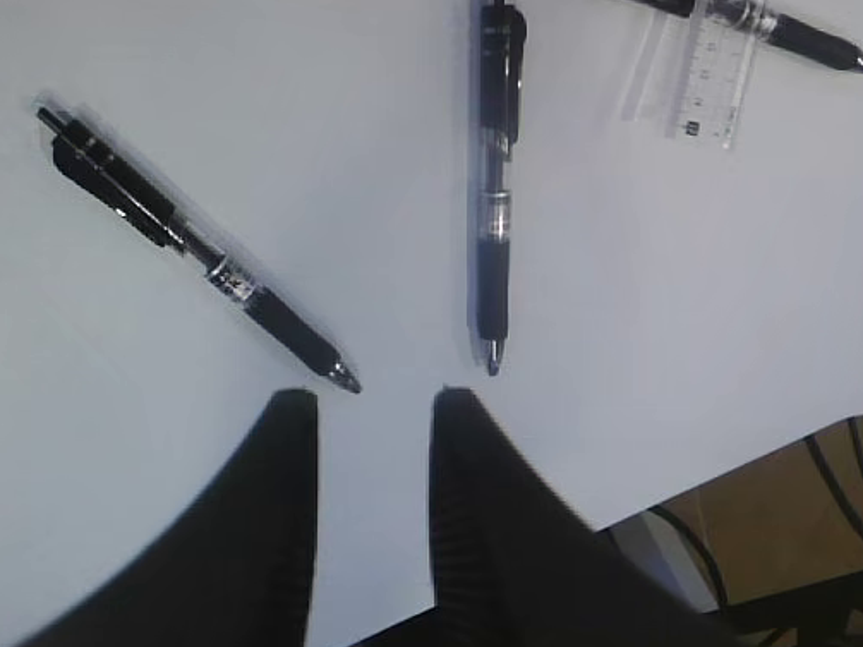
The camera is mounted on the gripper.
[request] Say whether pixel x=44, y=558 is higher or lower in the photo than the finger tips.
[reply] lower
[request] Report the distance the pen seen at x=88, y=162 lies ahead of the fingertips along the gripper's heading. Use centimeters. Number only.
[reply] 15.7
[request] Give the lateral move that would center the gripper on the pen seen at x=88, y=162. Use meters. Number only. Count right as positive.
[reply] -0.090
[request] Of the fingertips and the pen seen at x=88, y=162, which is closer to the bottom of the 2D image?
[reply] the fingertips
